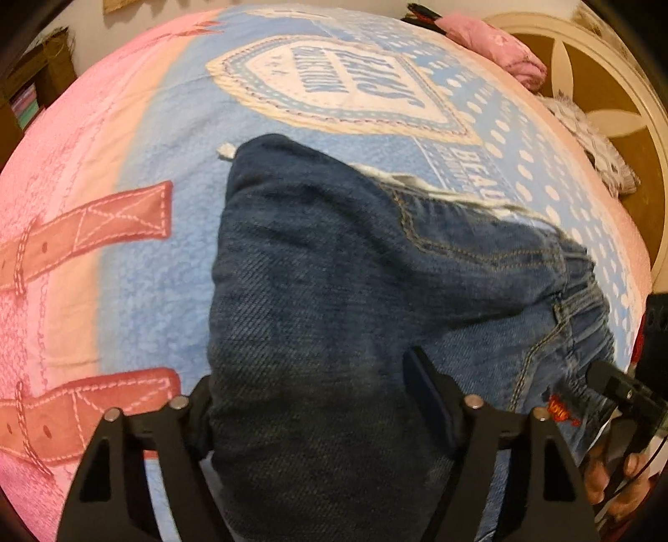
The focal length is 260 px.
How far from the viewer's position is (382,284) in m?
0.111

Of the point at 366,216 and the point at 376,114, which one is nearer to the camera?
the point at 366,216

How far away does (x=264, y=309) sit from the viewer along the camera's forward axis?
82 millimetres

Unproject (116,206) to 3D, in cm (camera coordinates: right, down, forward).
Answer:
(-13.8, -5.1, 11.9)

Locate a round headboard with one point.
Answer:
[606,75]

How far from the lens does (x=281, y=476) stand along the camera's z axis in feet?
0.200

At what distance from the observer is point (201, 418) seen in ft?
0.219

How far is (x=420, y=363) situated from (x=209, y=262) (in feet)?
0.376

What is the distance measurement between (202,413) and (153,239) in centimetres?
10.6

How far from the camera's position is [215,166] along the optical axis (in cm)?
15.2

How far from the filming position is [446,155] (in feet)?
0.745

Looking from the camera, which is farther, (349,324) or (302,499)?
(349,324)

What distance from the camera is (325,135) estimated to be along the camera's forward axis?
0.629 feet

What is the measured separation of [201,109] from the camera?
0.168 m

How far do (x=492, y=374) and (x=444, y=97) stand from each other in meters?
0.401

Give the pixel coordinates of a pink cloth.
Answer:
[501, 46]

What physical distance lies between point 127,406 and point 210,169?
0.154 meters

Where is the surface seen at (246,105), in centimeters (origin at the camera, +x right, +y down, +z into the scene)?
(-7.3, -16.3, 18.3)

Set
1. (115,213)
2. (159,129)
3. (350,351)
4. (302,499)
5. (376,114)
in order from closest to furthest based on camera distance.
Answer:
(302,499) < (350,351) < (115,213) < (159,129) < (376,114)
